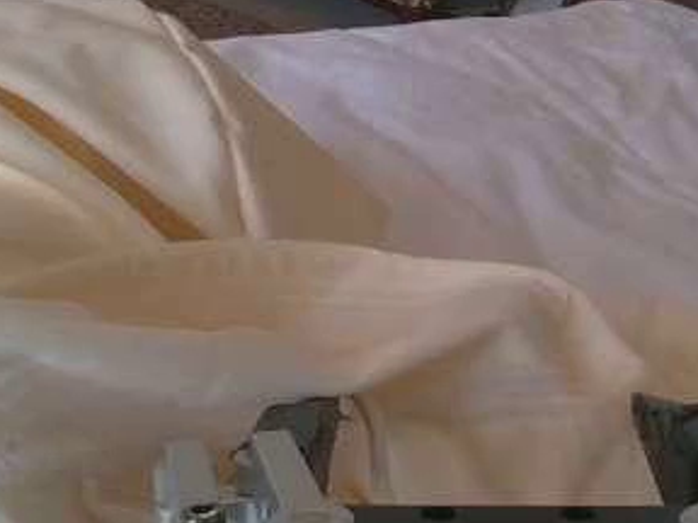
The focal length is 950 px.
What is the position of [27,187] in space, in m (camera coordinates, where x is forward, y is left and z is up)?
(0.268, 0.087, 0.021)

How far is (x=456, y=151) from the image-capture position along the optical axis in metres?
0.557

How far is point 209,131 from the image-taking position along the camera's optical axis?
0.980 feet

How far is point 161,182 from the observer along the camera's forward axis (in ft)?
0.953

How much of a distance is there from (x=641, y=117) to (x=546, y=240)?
0.351 meters

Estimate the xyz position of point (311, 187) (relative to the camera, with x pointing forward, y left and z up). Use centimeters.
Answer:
(32.3, 1.2, 2.5)

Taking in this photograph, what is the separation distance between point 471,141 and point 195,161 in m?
0.308

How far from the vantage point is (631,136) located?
0.726 meters

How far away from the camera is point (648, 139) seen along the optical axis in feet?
2.404

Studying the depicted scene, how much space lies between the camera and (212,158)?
0.297 meters

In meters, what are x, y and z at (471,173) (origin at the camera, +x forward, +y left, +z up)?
(0.537, -0.071, 0.051)

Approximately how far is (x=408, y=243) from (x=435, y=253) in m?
0.014

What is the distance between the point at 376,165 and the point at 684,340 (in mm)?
185

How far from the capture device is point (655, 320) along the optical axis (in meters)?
0.449

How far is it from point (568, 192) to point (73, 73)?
12.93 inches

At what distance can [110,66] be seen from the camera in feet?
0.990

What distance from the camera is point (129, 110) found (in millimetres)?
297
